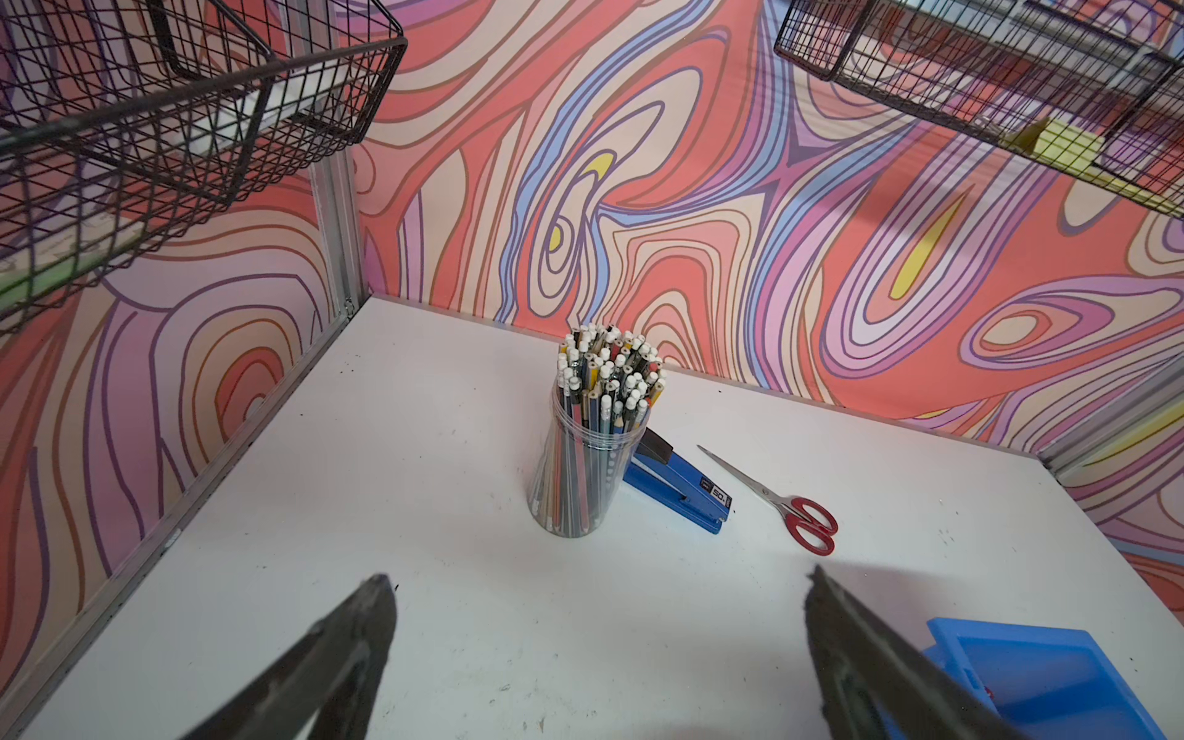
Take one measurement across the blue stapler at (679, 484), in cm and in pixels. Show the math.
Actual size ≈ 5.3 cm
Endpoints: (667, 506), (691, 465)
Size in the image = √((691 − 667)² + (506 − 465)²) = 48 px
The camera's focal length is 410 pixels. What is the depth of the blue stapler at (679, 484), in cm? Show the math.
Depth = focal length × actual size ÷ size in the image = 410 × 5.3 ÷ 48 = 45.3 cm
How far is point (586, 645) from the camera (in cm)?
34.4
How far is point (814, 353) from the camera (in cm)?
64.4
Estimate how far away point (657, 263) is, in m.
0.569
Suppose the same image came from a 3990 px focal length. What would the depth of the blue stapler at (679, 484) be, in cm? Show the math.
Depth = focal length × actual size ÷ size in the image = 3990 × 5.3 ÷ 48 = 440.6 cm
